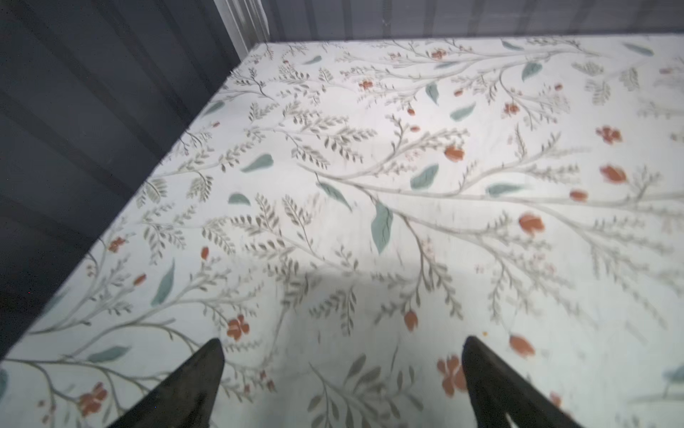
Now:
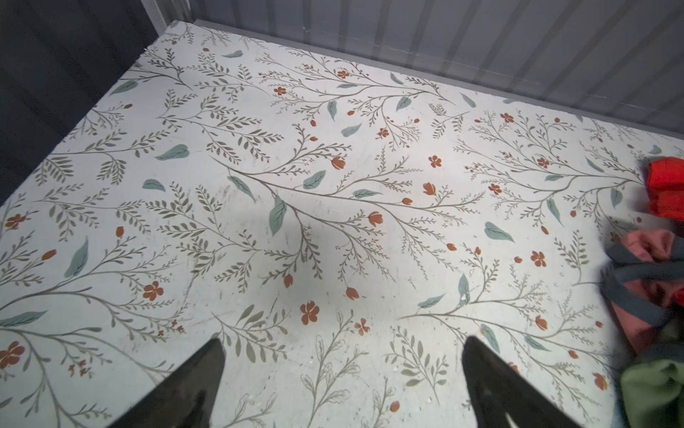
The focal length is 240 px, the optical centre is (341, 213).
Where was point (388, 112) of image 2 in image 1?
[512, 84]
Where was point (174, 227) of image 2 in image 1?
[260, 246]
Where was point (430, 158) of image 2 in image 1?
[598, 132]
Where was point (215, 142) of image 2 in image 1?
[300, 147]
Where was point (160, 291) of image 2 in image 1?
[246, 328]
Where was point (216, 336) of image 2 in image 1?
[317, 402]
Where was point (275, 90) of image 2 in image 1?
[360, 85]
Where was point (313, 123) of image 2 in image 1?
[411, 112]
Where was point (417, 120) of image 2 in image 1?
[559, 87]
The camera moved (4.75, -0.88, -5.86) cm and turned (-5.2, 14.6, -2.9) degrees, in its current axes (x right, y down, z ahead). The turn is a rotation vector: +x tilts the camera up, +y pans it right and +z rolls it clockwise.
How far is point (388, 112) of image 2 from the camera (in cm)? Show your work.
In image 1: (512, 84)
Lens distortion: small, but non-square pixels can throw off triangulation
Estimated depth ≈ 31.5 cm
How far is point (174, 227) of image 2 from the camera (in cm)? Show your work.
In image 1: (260, 246)
Lens distortion: small
Without the rotation = (260, 246) rotated by (5.2, -14.6, 2.9) degrees = (183, 220)
Parallax in x = 183 - 174 = 9 px, too small to triangulate
Estimated depth ≈ 21.9 cm
